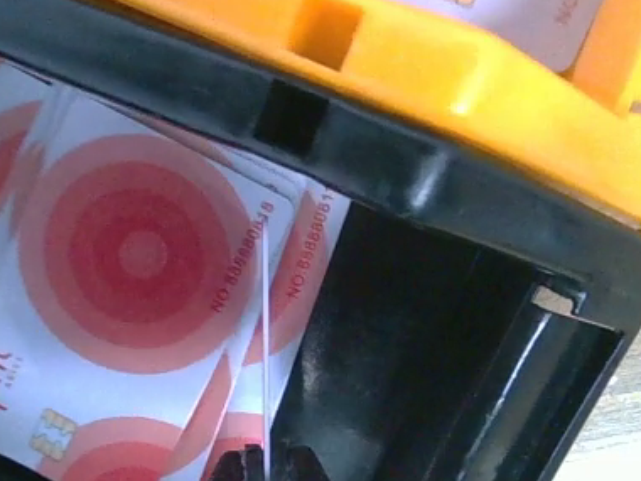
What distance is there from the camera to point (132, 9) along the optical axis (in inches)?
3.05

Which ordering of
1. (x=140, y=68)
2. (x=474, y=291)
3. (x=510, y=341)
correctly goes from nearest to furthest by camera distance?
(x=140, y=68) → (x=510, y=341) → (x=474, y=291)

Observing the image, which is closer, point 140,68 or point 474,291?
point 140,68

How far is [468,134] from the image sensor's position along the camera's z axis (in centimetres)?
7.3

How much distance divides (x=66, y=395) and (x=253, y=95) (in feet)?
0.344

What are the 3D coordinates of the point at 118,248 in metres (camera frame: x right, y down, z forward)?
(-0.044, 0.002, 0.143)

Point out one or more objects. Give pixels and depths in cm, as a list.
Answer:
- orange bin (403, 29): 7.0 cm
- black bin (471, 350): 11.9 cm

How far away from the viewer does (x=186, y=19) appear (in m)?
0.075

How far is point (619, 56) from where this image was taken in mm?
95

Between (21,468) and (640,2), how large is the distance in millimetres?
155

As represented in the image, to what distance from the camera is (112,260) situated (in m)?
0.143

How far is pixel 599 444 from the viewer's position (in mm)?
145

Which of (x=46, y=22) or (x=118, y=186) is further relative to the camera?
(x=118, y=186)

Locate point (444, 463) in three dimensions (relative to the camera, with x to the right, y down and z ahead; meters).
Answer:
(0.020, 0.037, 0.110)

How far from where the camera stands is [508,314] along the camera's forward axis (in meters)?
0.109

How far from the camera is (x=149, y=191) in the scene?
0.140 meters

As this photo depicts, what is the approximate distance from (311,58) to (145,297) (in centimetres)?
8.5

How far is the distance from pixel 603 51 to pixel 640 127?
0.039ft
